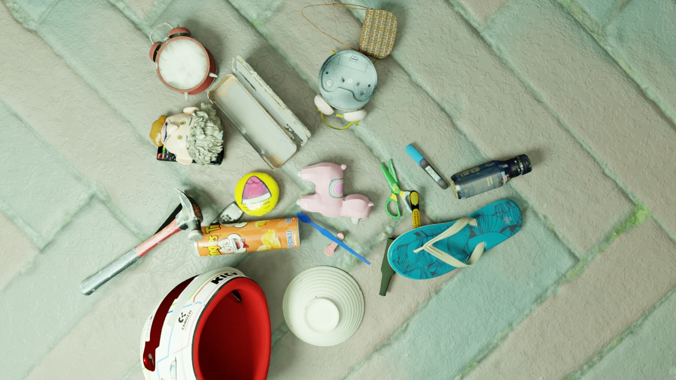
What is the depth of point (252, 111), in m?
0.928
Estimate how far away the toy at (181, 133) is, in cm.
98.3
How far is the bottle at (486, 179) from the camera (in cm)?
98.6
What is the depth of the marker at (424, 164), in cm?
101.1
